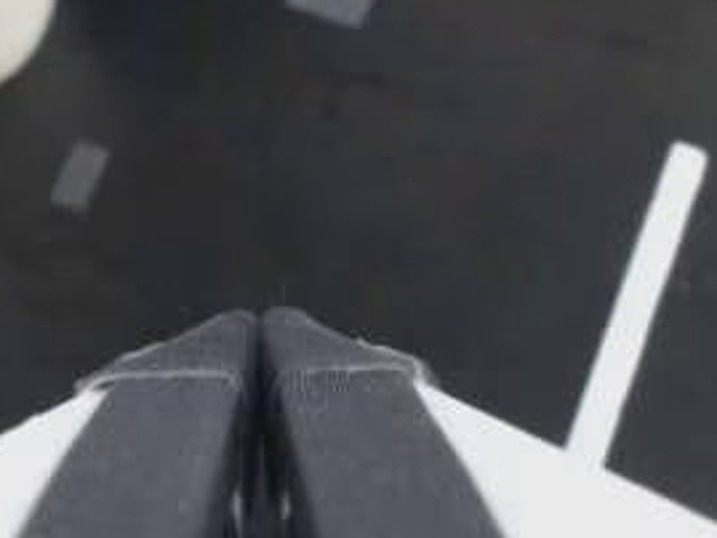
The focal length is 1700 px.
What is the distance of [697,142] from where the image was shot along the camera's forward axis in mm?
463

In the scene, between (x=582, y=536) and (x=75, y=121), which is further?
(x=75, y=121)

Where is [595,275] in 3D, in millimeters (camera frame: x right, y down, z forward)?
(62, 2, 450)

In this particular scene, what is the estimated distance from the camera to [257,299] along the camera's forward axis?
444mm

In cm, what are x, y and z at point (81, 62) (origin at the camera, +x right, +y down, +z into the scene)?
(-7.6, -5.7, 46.6)

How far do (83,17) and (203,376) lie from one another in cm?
38.1

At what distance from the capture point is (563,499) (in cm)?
8.1

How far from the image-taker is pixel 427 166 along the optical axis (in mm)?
459

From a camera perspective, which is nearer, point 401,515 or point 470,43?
point 401,515

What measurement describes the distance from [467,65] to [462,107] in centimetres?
1.3

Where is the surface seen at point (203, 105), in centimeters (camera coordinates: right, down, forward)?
(-4.2, -4.5, 46.3)

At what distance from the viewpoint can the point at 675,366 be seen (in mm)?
442

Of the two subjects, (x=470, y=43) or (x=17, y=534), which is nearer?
(x=17, y=534)

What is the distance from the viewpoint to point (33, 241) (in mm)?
448

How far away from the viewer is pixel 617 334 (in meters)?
0.445

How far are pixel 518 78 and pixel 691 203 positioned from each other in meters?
0.058

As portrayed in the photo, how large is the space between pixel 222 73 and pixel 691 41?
129mm

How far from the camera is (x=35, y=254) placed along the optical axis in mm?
447

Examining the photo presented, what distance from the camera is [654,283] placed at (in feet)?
1.476

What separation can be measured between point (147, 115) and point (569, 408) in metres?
0.137

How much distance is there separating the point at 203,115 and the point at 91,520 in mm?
390
